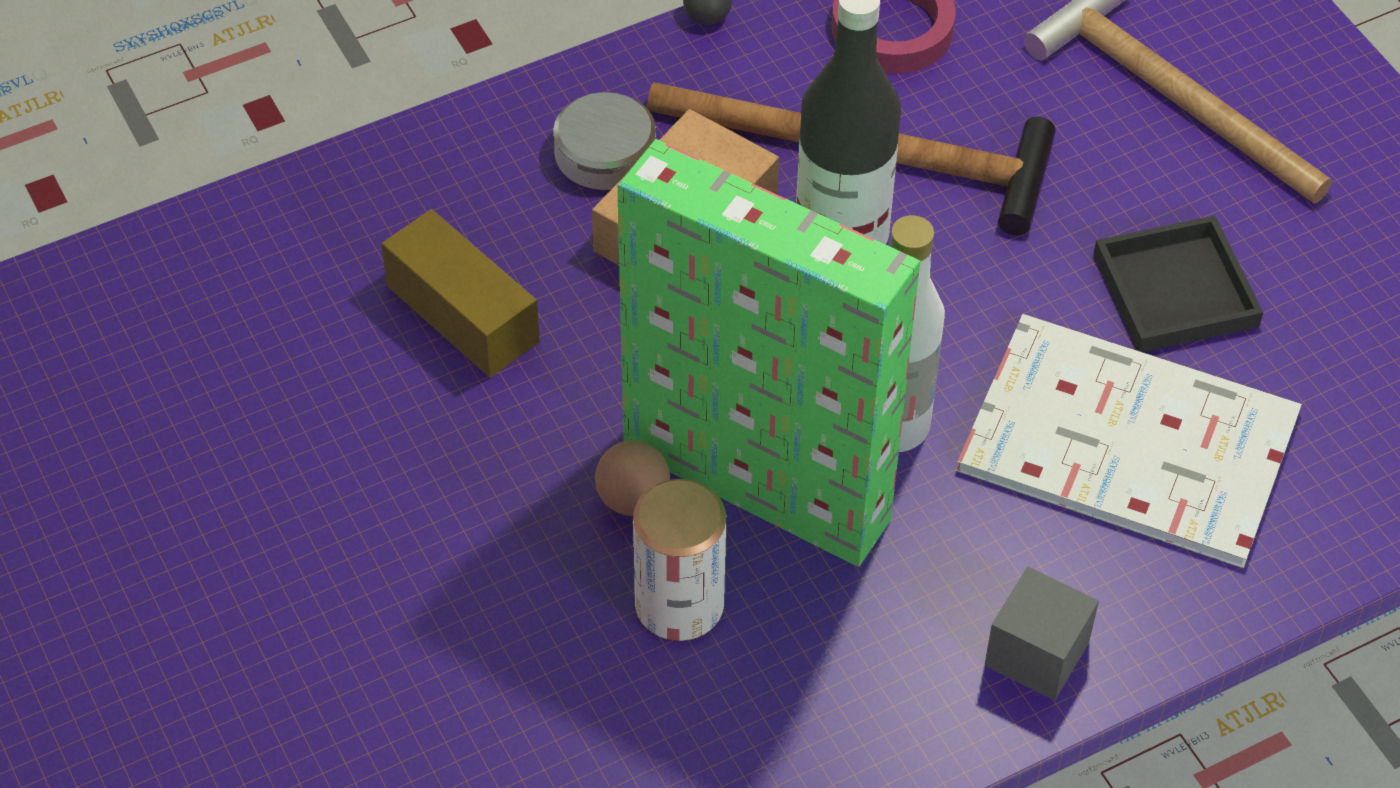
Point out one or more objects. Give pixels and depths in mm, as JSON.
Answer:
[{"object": "box", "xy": [461, 292], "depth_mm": 2157}]

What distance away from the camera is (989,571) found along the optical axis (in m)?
2.073

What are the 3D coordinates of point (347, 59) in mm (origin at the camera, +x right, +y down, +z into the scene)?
(-424, -402, 3320)

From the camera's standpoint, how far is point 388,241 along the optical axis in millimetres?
2187

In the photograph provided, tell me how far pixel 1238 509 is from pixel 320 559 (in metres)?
0.695

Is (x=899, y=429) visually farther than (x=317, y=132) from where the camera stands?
No

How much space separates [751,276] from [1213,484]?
45.0cm

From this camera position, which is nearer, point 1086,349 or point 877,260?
point 877,260

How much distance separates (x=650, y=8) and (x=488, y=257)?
118.6cm

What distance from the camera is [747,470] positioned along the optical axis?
6.760 ft

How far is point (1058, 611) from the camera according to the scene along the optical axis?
1985 millimetres

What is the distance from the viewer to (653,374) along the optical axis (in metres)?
2.035

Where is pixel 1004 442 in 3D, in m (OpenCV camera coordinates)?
(0.235, 0.037, 2.128)

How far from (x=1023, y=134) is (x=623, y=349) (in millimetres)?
465

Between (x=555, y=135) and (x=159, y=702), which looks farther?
(x=555, y=135)

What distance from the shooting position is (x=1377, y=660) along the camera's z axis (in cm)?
283.2

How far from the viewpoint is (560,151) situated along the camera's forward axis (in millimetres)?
2280

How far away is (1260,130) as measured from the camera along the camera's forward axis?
230.6 centimetres
